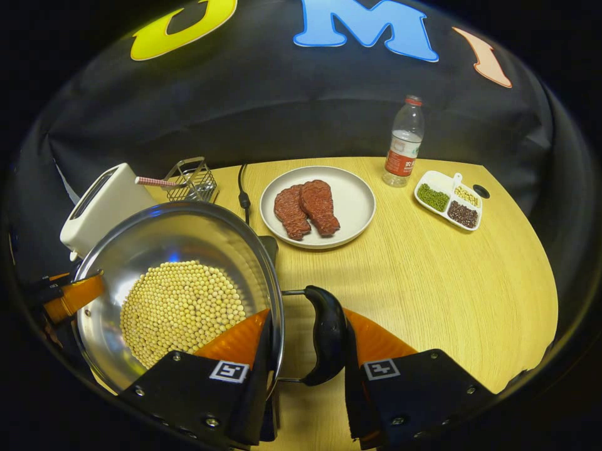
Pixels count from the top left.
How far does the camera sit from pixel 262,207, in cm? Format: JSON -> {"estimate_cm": 35.2}
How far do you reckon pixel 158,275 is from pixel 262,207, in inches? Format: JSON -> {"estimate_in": 8.5}
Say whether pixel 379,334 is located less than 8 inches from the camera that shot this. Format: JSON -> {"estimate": true}
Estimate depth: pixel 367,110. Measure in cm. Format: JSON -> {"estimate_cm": 38.9}
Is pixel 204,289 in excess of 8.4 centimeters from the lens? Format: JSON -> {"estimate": true}
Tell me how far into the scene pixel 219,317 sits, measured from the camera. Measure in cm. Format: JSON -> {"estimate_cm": 16.7}
